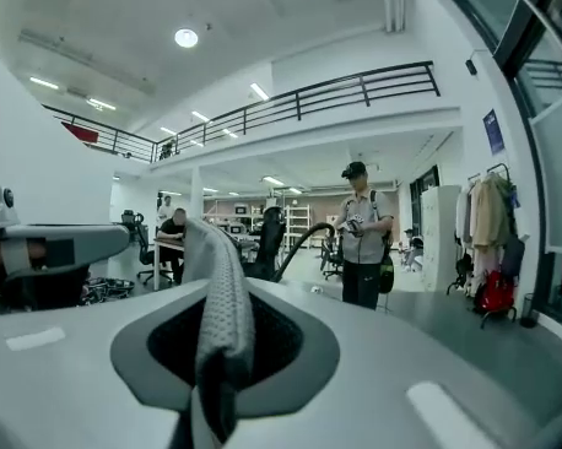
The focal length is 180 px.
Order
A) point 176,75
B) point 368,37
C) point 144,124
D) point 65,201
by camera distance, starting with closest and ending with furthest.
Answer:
point 65,201, point 368,37, point 176,75, point 144,124

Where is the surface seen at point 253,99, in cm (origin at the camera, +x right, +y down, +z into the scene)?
(-77.6, -418.5, 534.4)

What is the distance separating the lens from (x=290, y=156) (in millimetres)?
3450

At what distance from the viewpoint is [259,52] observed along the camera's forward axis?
3.130 m

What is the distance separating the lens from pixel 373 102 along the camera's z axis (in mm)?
2641

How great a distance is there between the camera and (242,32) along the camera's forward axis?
2.883 metres

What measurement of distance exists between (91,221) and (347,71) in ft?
18.745

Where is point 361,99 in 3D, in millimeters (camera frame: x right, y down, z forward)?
(1456, -1987, 2673)

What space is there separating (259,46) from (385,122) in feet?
10.795

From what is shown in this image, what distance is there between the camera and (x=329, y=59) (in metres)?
2.810

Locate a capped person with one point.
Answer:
(371, 236)

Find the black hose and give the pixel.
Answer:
(296,245)

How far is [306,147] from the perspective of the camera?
3037 mm

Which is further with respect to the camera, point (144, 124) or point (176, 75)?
point (144, 124)

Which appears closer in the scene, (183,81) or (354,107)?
(354,107)

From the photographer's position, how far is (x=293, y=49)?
290.6 centimetres

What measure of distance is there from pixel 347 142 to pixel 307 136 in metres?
0.668

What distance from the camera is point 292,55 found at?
3.088 metres

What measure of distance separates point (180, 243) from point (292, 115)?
2.931 m
